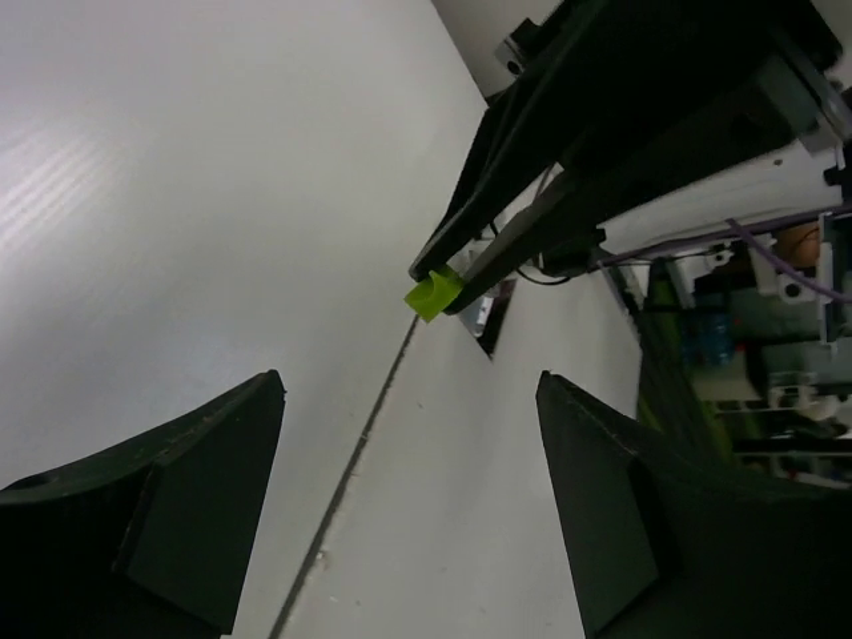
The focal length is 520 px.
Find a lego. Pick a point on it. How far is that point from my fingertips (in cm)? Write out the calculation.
Where the fingertips would meet: pixel (407, 385), depth ≈ 14.9 cm
Lego: pixel (430, 294), depth ≈ 18.7 cm
Ahead = object depth - fingertip depth = 18.7 - 14.9 = 3.8 cm
Right of the fingertips ≈ 0.7 cm
Down from the fingertips ≈ -2.8 cm
Distance = √(ahead² + right² + down²) = √(3.8² + 0.7² + (-2.8)²) = 4.8 cm
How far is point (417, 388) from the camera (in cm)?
51.0
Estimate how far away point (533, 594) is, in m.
0.621
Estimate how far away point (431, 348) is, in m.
0.538
